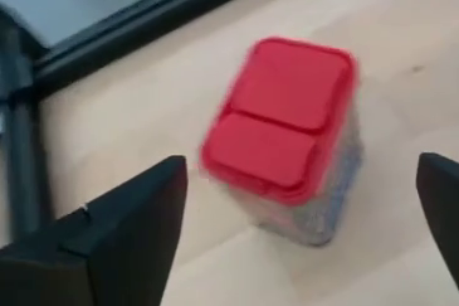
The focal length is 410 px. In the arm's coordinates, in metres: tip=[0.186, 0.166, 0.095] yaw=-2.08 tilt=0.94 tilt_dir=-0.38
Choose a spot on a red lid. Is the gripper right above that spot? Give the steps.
Red lid: pixel (282, 130)
Going straight down, the gripper lands at: (323, 256)
Gap right in the picture: about -0.008 m
Gap up in the picture: about 0.029 m
Picture right, in the arm's axes = (cos(yaw), sin(yaw)) = (cos(-2.08), sin(-2.08)) = (-0.487, -0.873)
Picture up, in the arm's axes = (-sin(yaw), cos(yaw)) = (0.873, -0.487)
Move = gap right * picture right + gap up * picture up = -0.008 * (-0.487, -0.873) + 0.029 * (0.873, -0.487) = (0.029, -0.007) m
Goal = tip + move = (0.186, 0.166) + (0.029, -0.007) = (0.215, 0.159) m
Length of the move = sqrt(0.029^2 + (-0.007)^2) = 0.030 m
Lined up (within 0.02 m)? 0.030 >= 0.02, so no
